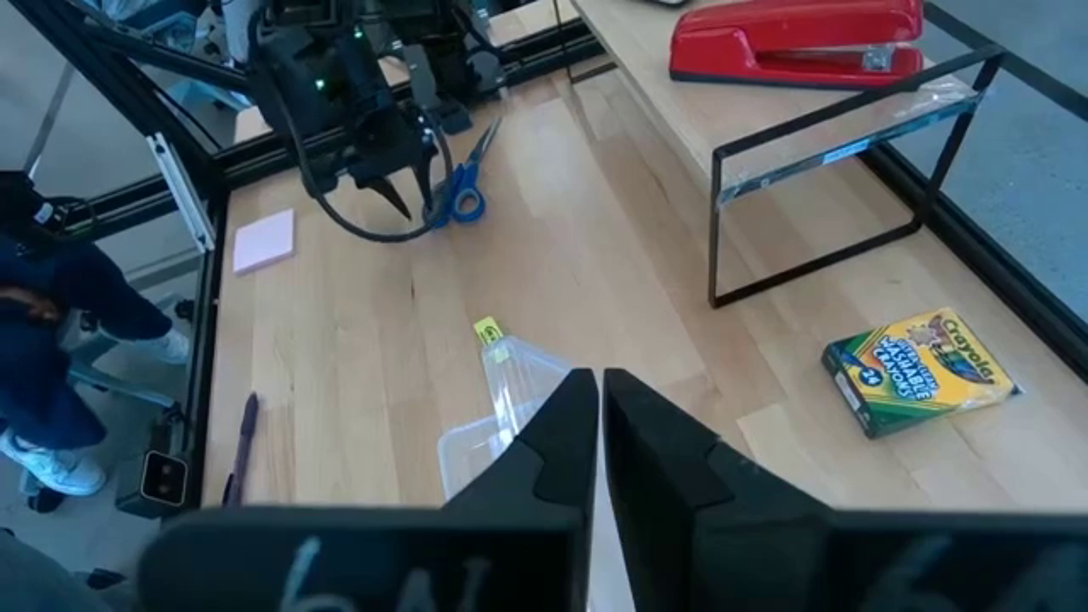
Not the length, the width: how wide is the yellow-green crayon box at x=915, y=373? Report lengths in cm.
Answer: 10.6 centimetres
